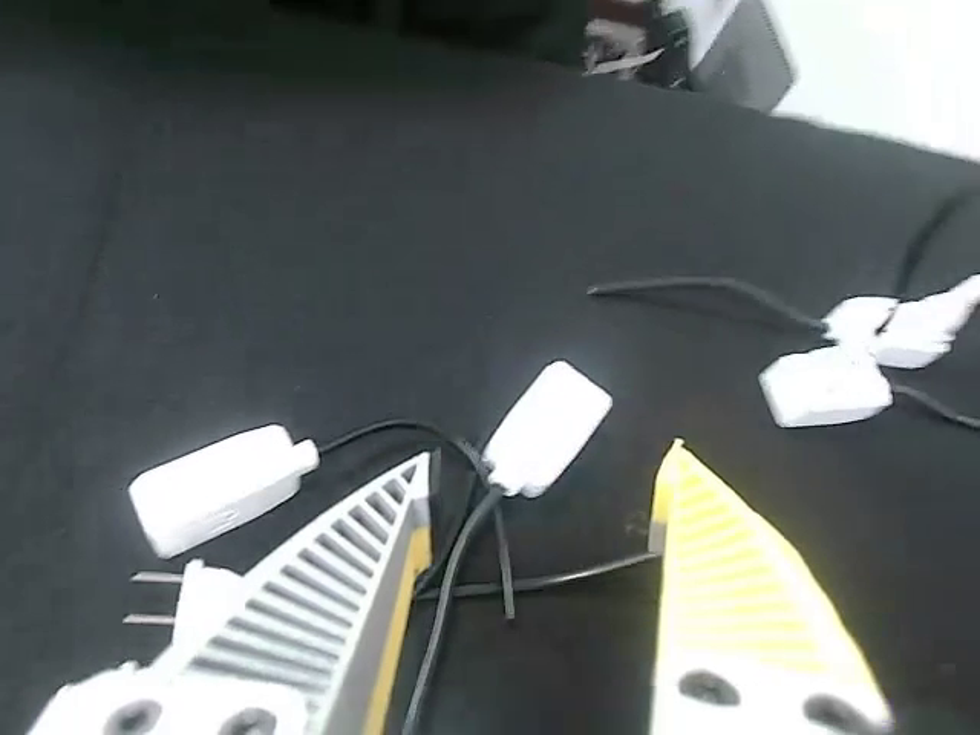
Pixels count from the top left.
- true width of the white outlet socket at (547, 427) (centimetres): 3
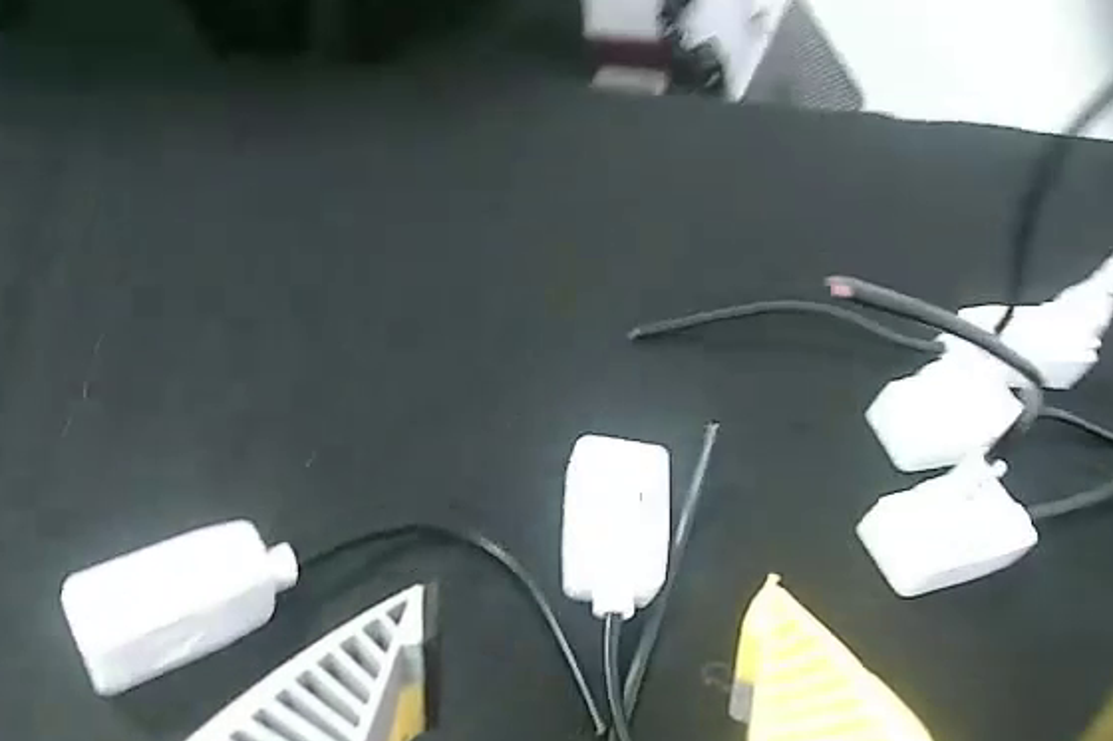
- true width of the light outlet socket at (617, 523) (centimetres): 3
